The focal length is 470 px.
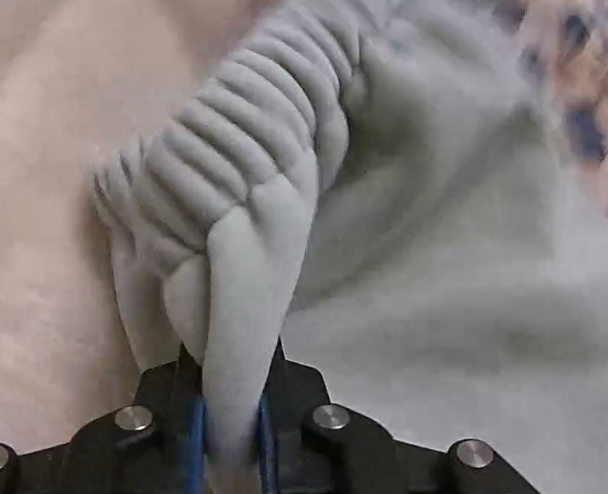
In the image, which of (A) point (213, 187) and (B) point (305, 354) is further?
(B) point (305, 354)

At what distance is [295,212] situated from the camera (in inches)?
4.31

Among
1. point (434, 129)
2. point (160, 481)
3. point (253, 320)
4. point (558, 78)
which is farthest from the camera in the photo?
point (558, 78)

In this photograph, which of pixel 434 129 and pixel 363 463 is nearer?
pixel 363 463

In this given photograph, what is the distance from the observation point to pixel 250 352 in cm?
9.6

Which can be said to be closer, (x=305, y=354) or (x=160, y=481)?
(x=160, y=481)

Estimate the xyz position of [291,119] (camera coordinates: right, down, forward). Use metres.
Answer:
(-0.003, -0.032, 0.114)

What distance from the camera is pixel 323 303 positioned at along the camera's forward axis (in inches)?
6.20

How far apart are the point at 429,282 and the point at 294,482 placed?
103 millimetres

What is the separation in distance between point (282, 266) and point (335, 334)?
0.059m

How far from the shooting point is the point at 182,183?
107 mm

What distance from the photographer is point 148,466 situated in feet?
0.240

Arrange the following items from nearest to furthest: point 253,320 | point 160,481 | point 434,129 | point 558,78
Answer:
point 160,481, point 253,320, point 434,129, point 558,78

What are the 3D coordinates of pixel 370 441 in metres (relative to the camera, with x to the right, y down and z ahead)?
(0.013, 0.035, 0.079)

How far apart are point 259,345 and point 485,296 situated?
0.103 metres

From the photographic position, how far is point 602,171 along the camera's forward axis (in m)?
0.273

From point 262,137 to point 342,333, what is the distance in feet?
0.252

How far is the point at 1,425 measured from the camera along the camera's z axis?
0.141 meters

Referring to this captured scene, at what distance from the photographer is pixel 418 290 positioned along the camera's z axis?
161 millimetres

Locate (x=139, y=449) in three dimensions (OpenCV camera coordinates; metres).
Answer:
(-0.028, 0.037, 0.075)

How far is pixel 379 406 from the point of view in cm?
16.0

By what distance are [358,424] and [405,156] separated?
0.296 feet

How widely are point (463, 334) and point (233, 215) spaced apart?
10.5cm
